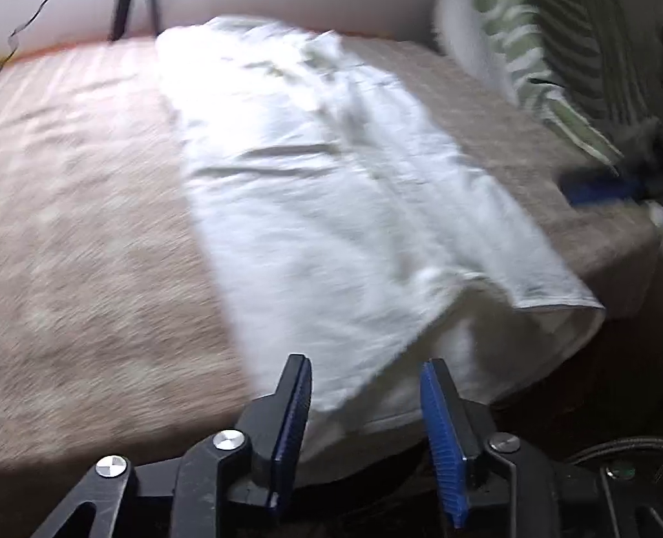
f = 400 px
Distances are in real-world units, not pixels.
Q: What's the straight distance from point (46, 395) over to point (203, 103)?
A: 26.8 centimeters
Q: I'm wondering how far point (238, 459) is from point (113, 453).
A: 9.8 centimeters
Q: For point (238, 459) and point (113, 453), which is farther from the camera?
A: Point (113, 453)
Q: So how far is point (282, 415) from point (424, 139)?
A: 30.5 centimeters
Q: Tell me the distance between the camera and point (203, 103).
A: 31.3 centimeters
